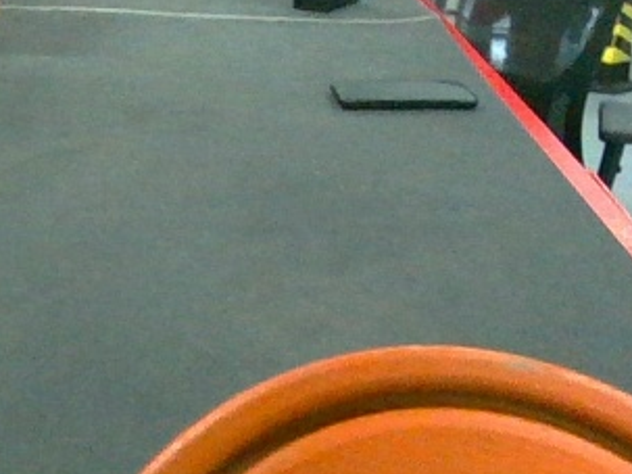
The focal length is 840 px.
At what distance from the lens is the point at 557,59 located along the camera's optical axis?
1932 mm

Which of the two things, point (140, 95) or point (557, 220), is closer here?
point (557, 220)

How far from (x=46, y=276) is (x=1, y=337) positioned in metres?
0.089

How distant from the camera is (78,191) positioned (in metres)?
0.754

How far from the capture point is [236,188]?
786 millimetres

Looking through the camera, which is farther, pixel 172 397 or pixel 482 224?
pixel 482 224

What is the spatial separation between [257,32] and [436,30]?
29.9 centimetres

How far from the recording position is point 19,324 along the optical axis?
53.7 cm

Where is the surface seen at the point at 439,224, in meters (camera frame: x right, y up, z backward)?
(0.105, 0.009, -0.749)

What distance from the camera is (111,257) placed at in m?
0.637

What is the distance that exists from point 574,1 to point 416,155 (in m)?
1.175

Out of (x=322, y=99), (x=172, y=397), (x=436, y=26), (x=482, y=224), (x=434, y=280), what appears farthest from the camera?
(x=436, y=26)

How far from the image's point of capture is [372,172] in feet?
2.797

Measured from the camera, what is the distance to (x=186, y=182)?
2.605 feet

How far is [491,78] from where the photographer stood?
47.71 inches

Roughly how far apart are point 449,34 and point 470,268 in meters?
0.849

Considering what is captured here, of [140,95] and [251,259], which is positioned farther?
[140,95]

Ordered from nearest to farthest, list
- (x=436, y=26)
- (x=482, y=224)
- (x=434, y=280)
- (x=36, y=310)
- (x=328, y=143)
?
1. (x=36, y=310)
2. (x=434, y=280)
3. (x=482, y=224)
4. (x=328, y=143)
5. (x=436, y=26)

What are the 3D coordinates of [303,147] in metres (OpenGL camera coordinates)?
(-0.015, 0.093, -0.904)

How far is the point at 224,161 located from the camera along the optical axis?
0.848 m

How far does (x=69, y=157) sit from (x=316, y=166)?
0.247 metres

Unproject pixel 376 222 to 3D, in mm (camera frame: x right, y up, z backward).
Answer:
(51, 11, -743)

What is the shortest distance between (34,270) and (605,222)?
49.8 centimetres
